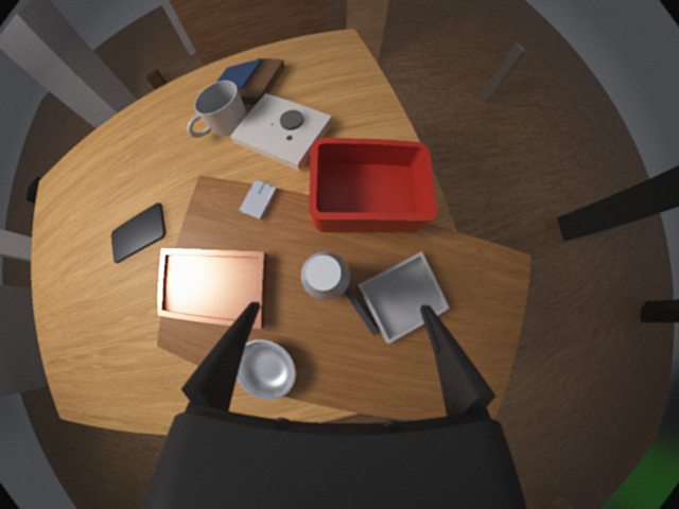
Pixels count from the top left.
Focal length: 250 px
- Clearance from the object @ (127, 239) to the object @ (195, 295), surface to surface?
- 2.6 centimeters
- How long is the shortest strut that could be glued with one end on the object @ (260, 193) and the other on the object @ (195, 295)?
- 5.1 centimeters
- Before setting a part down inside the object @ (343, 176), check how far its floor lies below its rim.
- 6.0 centimeters
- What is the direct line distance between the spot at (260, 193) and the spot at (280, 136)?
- 10.0 centimeters
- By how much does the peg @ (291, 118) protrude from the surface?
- 0.8 centimeters
